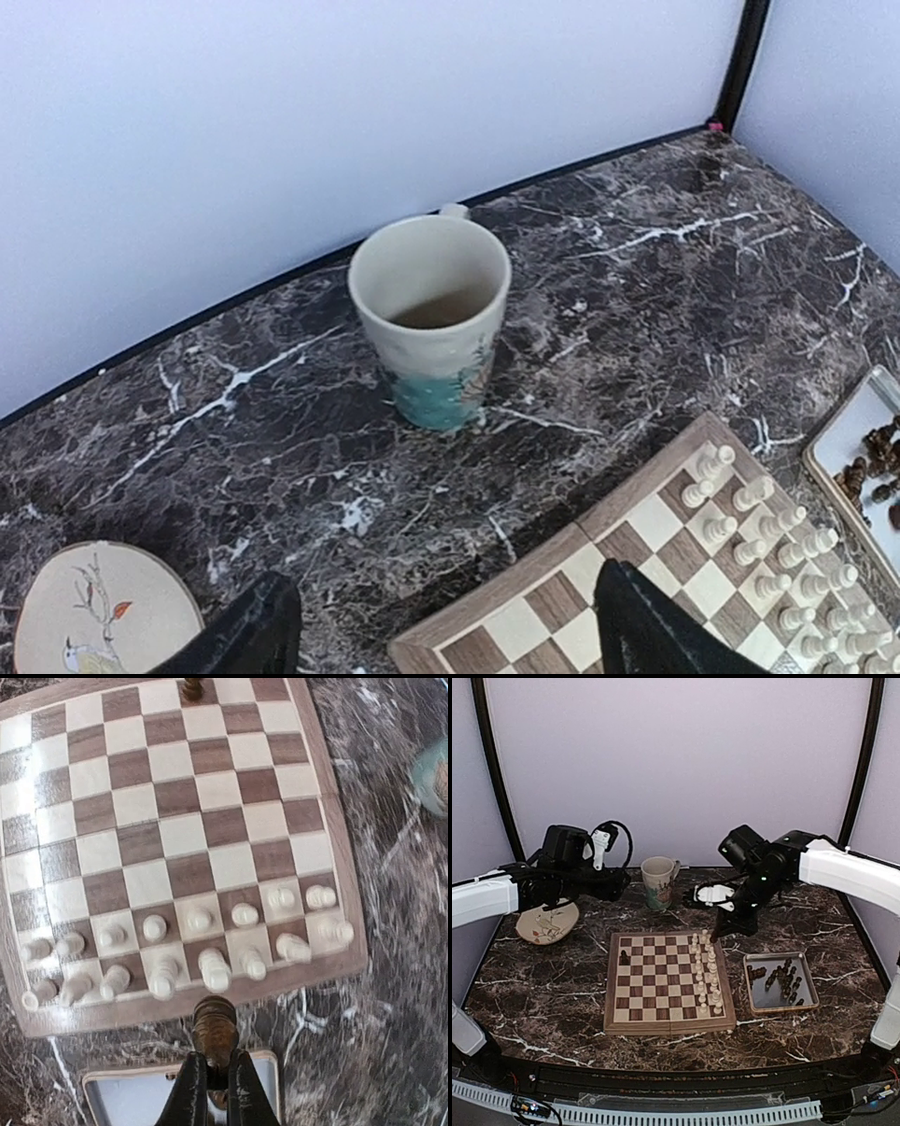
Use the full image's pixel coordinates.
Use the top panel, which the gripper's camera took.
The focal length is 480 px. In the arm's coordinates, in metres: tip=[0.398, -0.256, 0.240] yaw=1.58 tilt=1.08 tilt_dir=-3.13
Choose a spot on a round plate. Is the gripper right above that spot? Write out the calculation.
Round plate: pixel (92, 618)
Where the gripper would land: (455, 635)
Offset right in the picture ≈ -0.277 m
Offset up in the picture ≈ -0.022 m, ignoring height (the point only appears above the landing spot because of the viewpoint)
Picture right, in the arm's axes = (cos(yaw), sin(yaw)) = (cos(1.58), sin(1.58)) = (-0.009, 1.000)
Picture up, in the arm's axes = (-sin(yaw), cos(yaw)) = (-1.000, -0.009)
Move = offset right * picture right + offset up * picture up = -0.277 * (-0.009, 1.000) + (-0.022) * (-1.000, -0.009) = (0.024, -0.277) m
Goal = tip + move = (0.398, -0.256) + (0.024, -0.277) = (0.422, -0.533) m
Length of the move = sqrt(0.024^2 + (-0.277)^2) = 0.278 m
Lined up (within 0.02 m)? 0.278 >= 0.02, so no
